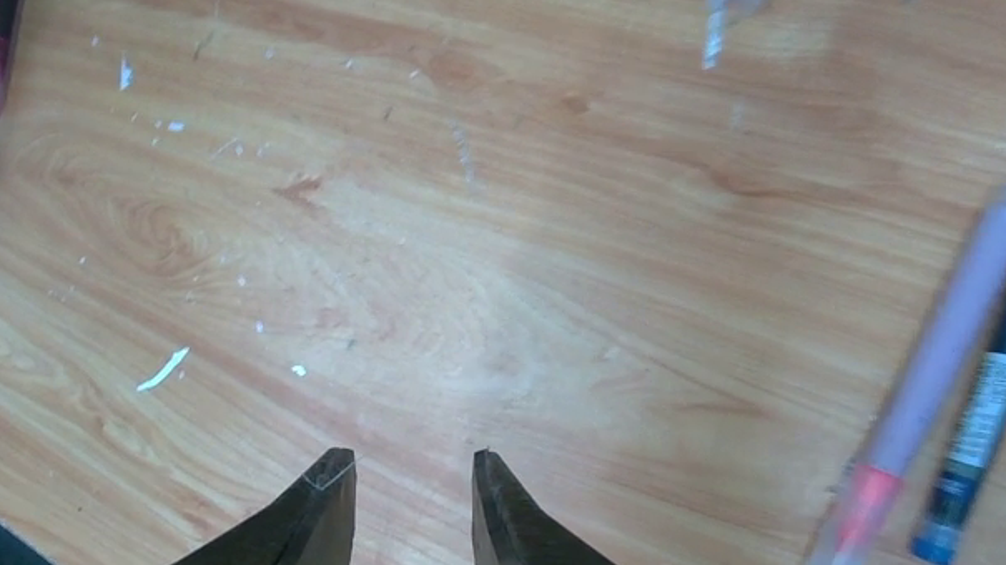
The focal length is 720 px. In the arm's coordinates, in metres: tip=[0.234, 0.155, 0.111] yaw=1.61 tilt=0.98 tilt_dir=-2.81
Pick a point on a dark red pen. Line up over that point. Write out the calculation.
Dark red pen: at (0, 50)
Where the gripper would land: (547, 447)
Offset right in the picture ~ -0.276 m
Offset up in the picture ~ 0.192 m
Picture right, in the arm's axes = (cos(yaw), sin(yaw)) = (cos(1.61), sin(1.61)) = (-0.039, 0.999)
Picture up, in the arm's axes = (-sin(yaw), cos(yaw)) = (-0.999, -0.039)
Move = offset right * picture right + offset up * picture up = -0.276 * (-0.039, 0.999) + 0.192 * (-0.999, -0.039) = (-0.181, -0.283) m
Target = tip + move = (0.234, 0.155) + (-0.181, -0.283) = (0.053, -0.128) m
Distance to move = sqrt((-0.181)**2 + (-0.283)**2) = 0.336 m
Lined up to begin with (within 0.02 m)? 0.336 >= 0.02, so no
